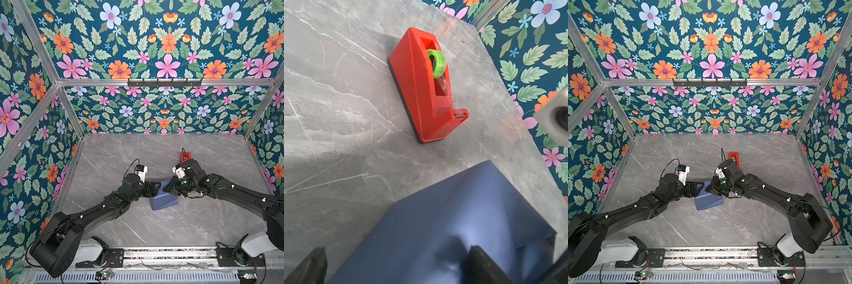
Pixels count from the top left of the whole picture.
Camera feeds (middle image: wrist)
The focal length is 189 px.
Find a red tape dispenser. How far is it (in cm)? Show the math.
Position in the image: (426, 90)
Edge pixels: (400, 94), (449, 74)
Apparent size = sqrt((449 - 400)^2 + (94 - 74)^2) = 53 px
Actual size: about 8.1 cm
Distance from the camera = focal length * actual size / apparent size = 189 * 8.1 / 53 = 28.9 cm
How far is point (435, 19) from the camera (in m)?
0.509
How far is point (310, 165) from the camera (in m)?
0.197
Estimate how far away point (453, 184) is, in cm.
13.8
